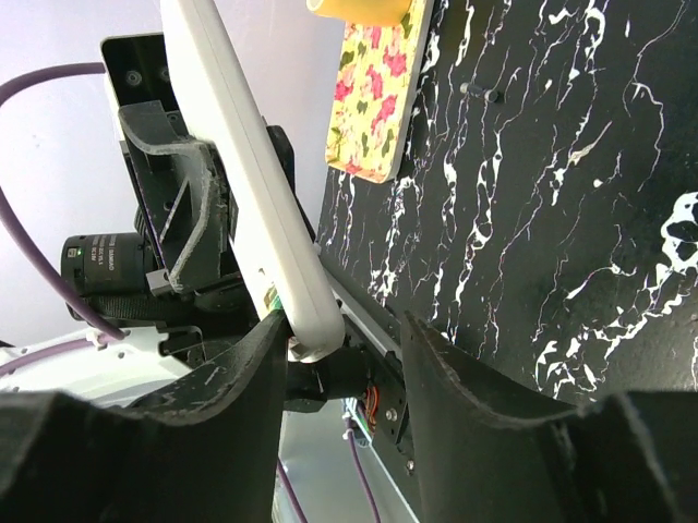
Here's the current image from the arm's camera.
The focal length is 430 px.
the surface at (120, 119)–the surface at (414, 141) distance: 33.1 centimetres.
farther from viewpoint the surface at (468, 179) vs the surface at (556, 221): The surface at (468, 179).
straight-line distance the surface at (468, 179) to the surface at (546, 367): 17.9 centimetres.
farther target (the surface at (414, 141), the surface at (546, 367)): The surface at (414, 141).
the surface at (120, 119) z-depth: 20.6 centimetres.
Euclidean distance the surface at (425, 429) to the surface at (556, 221): 25.2 centimetres.
depth diff the surface at (616, 137) - the surface at (425, 429): 16.7 centimetres.
